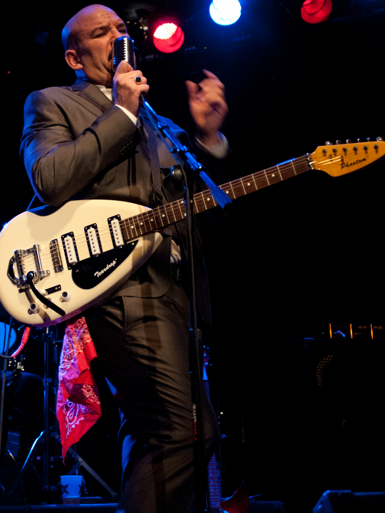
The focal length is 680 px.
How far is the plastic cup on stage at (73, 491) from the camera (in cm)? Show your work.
Edges: (71, 474), (71, 504)
True size ≈ 21.2 cm
Apparent size = 504 - 474 = 30 px
Distance = focal length * true size / apparent size = 680 * 21.2 / 30 = 480.5 cm
